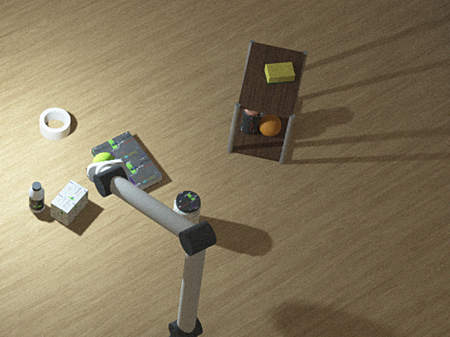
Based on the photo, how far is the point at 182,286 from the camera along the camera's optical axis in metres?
4.33

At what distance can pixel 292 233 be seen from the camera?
493.2cm

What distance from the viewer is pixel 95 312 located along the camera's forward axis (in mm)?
4688

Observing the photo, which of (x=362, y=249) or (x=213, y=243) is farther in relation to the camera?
(x=362, y=249)

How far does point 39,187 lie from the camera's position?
4.78m

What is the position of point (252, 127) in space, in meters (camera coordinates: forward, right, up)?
(5.086, 0.093, 0.141)

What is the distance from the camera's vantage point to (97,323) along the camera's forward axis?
466.6 centimetres

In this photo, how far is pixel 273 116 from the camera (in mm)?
5093

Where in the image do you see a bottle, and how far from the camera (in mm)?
(36, 198), 4804 mm

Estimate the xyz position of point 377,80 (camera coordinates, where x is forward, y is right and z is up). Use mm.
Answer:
(5344, 551, 318)

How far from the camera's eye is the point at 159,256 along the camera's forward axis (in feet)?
15.84

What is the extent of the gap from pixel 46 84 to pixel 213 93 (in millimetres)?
585

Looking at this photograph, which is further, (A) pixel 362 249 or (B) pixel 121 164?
(A) pixel 362 249

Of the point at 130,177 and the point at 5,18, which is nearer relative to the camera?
the point at 130,177

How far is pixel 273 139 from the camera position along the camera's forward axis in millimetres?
5125

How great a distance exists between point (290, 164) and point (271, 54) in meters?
0.39

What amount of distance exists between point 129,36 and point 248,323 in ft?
4.03

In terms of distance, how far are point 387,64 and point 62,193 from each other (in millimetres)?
1334
